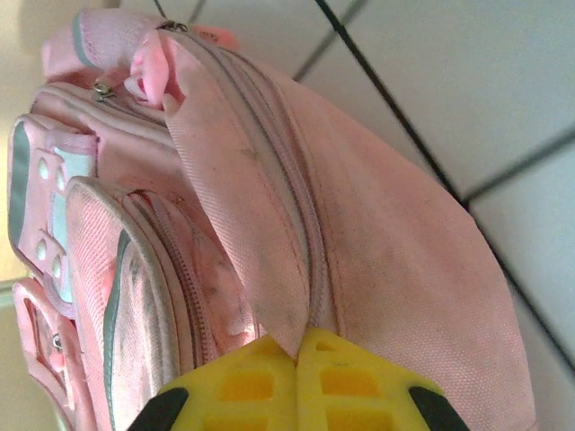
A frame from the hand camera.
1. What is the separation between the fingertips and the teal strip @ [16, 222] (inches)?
12.1 in
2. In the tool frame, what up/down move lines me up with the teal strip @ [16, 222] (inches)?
2.4 in down
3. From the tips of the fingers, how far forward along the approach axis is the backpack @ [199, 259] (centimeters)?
3.6 cm
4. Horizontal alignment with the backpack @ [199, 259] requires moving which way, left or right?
left
